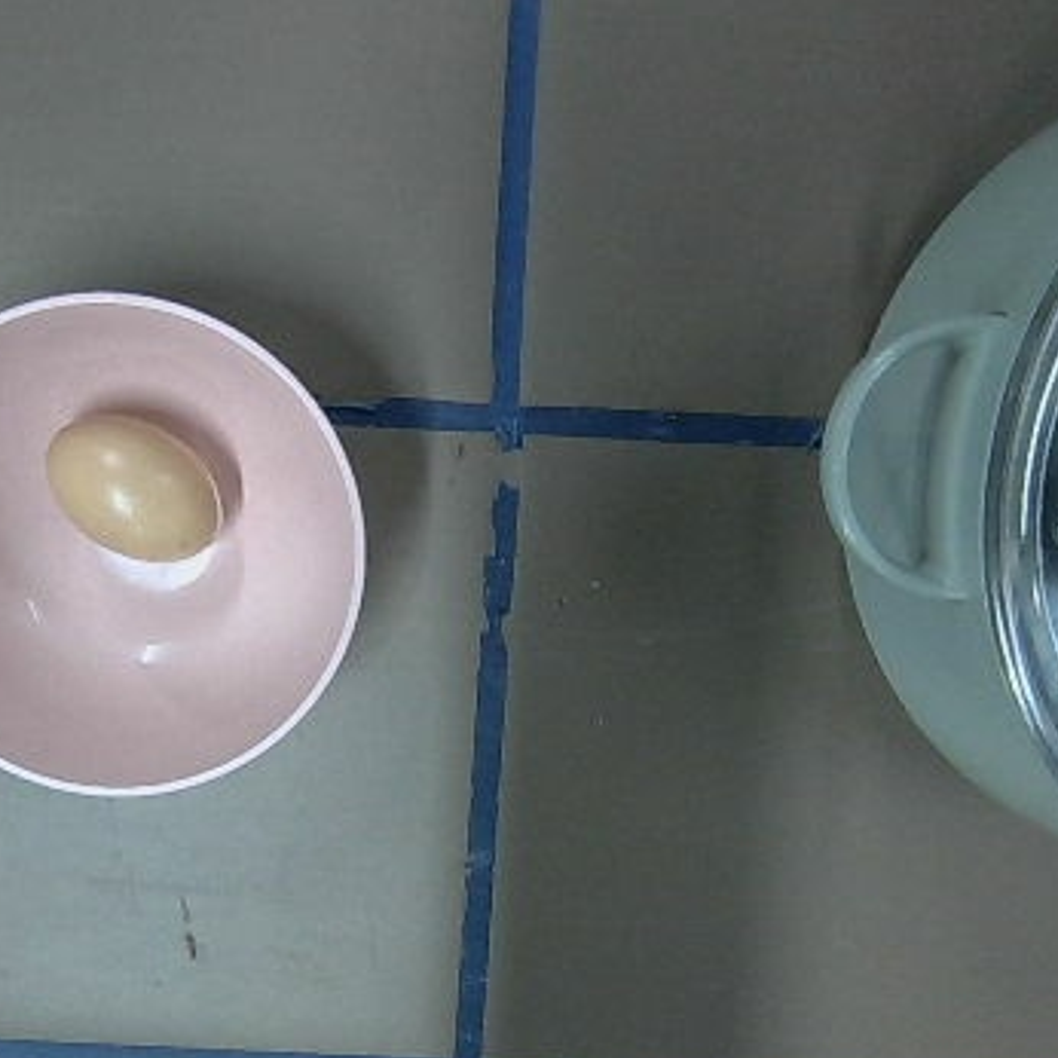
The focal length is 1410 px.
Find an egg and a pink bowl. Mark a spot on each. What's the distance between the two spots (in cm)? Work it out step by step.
Egg: pixel (136, 490), depth ≈ 44.4 cm
Pink bowl: pixel (90, 668), depth ≈ 47.7 cm
Gap in the image plane ≈ 6.0 cm
Depth gap = 47.7 − 44.4 = 3.3 cm
Total distance = √(gap in the image plane² + depth gap²) = √(6.0² + 3.3²) = 6.8 cm
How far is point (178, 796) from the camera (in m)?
0.498
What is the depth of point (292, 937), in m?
0.507
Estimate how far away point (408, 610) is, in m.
0.485
